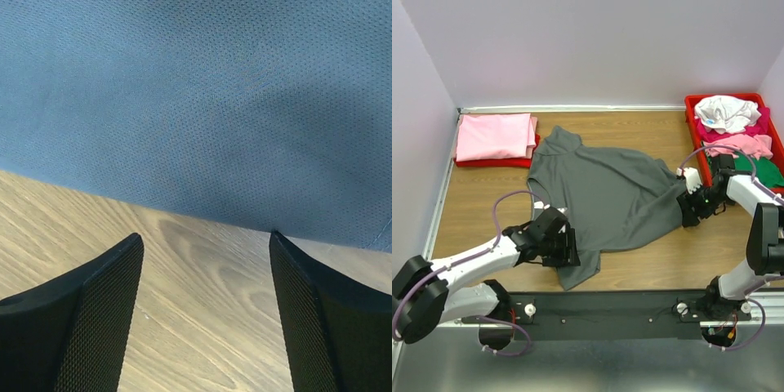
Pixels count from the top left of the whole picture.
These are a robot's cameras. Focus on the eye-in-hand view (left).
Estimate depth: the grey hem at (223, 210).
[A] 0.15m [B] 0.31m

[A]

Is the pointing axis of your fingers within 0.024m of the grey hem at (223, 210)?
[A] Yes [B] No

[A]

